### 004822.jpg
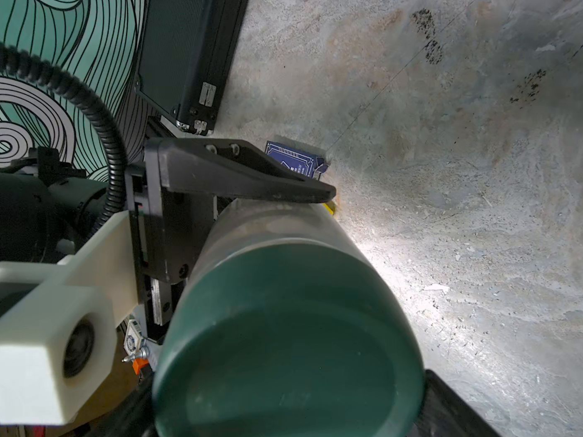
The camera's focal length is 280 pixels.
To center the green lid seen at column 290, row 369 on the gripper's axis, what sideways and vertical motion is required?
1 millimeter right, 24 millimeters up.

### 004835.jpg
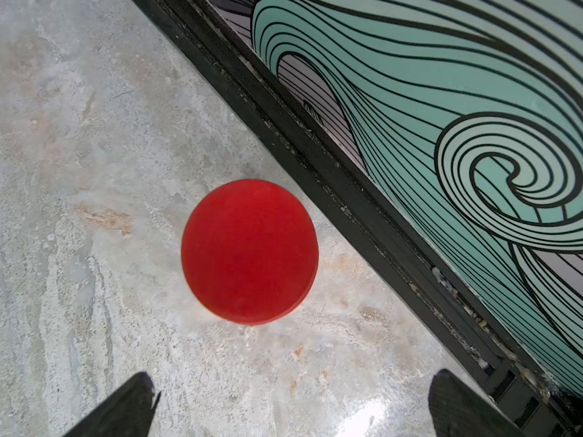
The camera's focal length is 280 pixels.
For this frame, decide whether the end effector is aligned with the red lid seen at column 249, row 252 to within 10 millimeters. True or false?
False.

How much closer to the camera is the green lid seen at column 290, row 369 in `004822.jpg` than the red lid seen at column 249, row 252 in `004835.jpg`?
65 millimeters.

